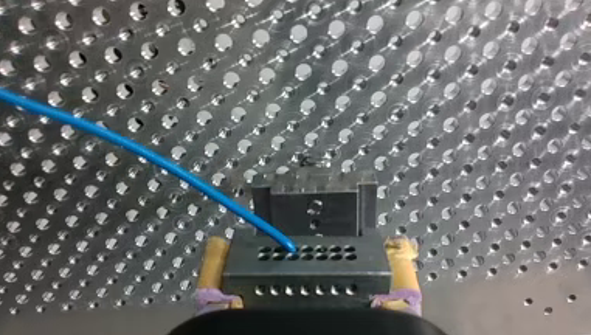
Query: Which is at less depth: the dark holder near x=314, y=208 or the surface at x=140, y=317?
Result: dark holder near x=314, y=208
Query: Is the gap between the camera and the surface at x=400, y=95 smaller than 41 centimeters?
Result: yes
Query: Distance of the surface at x=202, y=149 from the lens, in centimetres? No need to be exact. Number only.
Result: 28
Query: From where the camera stands, is the surface at x=163, y=318 or the surface at x=452, y=191 closer?
Result: surface at x=452, y=191
Query: Tell which is farther away: the surface at x=79, y=160 or the surface at x=400, y=13.
Result: surface at x=79, y=160
Query: Distance of the surface at x=202, y=149 relative to the dark holder near x=314, y=208, in centimetres? No need to be exact. Number only.
Result: 15
Query: How far do you reckon the surface at x=400, y=95 is from the surface at x=140, y=317, in centimetres? No need to be exact. Number only.
Result: 24
